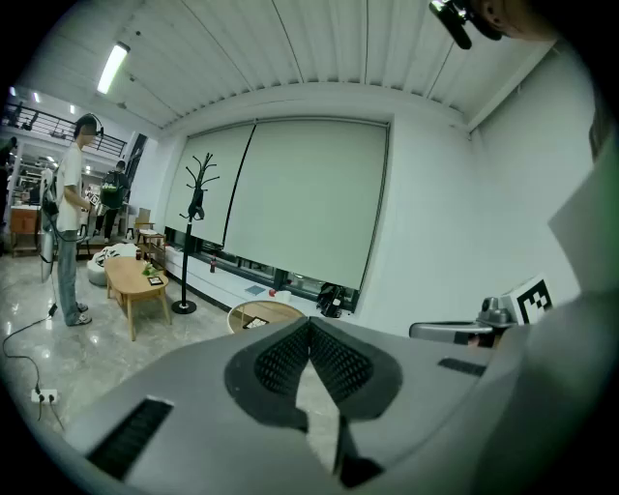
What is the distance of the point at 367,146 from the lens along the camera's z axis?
137.8cm

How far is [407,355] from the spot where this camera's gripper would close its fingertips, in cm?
7.0

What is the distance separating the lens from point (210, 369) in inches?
1.72

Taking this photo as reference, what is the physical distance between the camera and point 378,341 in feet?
0.215

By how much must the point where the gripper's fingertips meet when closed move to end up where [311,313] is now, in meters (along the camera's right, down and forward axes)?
(0.011, 0.591, 1.236)

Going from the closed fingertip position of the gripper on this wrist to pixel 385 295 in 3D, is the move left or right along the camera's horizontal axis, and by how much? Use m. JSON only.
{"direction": "right", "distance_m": 0.659}

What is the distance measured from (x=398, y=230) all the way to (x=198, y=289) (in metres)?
2.432

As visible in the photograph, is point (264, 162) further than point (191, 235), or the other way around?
point (191, 235)

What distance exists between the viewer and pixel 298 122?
5.002 feet

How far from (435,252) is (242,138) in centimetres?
269.7

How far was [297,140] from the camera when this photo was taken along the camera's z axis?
1.531 metres

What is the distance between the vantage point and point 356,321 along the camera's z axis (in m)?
1.276

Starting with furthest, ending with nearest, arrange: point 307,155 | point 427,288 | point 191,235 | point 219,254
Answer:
point 219,254
point 191,235
point 307,155
point 427,288

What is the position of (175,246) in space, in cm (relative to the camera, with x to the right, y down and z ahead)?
(-247.4, -2.7, 213.5)

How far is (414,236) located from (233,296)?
1.947 m

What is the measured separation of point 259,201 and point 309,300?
4.262ft

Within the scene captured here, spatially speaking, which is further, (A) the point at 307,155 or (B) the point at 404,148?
(A) the point at 307,155

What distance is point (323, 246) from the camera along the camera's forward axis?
58.92 inches

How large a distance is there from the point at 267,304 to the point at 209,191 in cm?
178.5

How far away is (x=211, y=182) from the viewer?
1791mm

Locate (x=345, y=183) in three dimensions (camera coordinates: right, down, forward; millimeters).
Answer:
(375, -676, 1437)

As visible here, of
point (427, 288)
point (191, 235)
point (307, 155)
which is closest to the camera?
point (427, 288)

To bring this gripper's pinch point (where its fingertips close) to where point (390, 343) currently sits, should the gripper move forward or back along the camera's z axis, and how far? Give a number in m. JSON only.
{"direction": "back", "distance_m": 0.048}

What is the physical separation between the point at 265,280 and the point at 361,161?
1.797m

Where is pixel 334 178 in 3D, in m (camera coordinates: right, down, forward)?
(0.257, -0.737, 1.459)

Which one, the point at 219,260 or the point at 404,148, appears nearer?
the point at 404,148

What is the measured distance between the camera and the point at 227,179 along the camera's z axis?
173.1 cm
